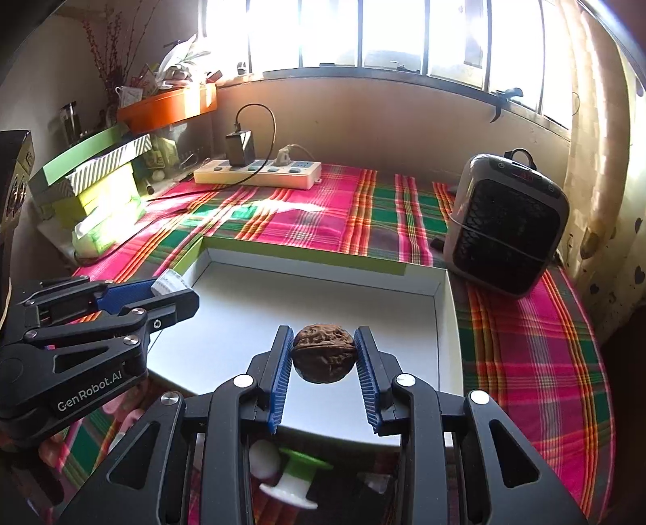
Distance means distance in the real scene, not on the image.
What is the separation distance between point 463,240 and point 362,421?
182mm

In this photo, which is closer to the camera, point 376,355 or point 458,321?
point 376,355

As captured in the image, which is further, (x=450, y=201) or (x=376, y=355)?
(x=450, y=201)

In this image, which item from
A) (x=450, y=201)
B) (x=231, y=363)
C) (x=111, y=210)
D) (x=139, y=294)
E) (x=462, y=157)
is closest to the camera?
(x=139, y=294)

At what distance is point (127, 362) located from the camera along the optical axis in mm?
69

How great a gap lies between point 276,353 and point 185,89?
1.917 feet

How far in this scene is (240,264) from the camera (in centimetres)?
24.8

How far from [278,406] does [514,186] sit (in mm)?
227

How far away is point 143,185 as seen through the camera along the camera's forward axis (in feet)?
1.510

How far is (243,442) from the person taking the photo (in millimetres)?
56

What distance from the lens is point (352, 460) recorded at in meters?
0.122

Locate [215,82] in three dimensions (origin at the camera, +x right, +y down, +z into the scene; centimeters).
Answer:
(-26.4, -47.2, 44.6)

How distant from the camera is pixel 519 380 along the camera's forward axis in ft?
0.485

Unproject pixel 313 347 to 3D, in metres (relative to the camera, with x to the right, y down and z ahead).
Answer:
(-0.003, 0.033, 0.103)

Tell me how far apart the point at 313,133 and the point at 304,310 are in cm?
46.6

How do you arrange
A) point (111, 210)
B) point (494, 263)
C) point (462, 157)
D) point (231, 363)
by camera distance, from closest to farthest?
1. point (231, 363)
2. point (494, 263)
3. point (111, 210)
4. point (462, 157)

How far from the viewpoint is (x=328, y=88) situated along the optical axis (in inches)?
17.29

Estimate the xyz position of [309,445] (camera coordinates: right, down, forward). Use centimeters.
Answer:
(-0.8, 11.0, 12.9)

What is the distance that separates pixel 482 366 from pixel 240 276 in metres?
0.239

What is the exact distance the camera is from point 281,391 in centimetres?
8.1

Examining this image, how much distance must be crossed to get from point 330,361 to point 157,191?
538 mm

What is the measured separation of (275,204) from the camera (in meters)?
0.350

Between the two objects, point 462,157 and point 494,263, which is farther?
point 462,157
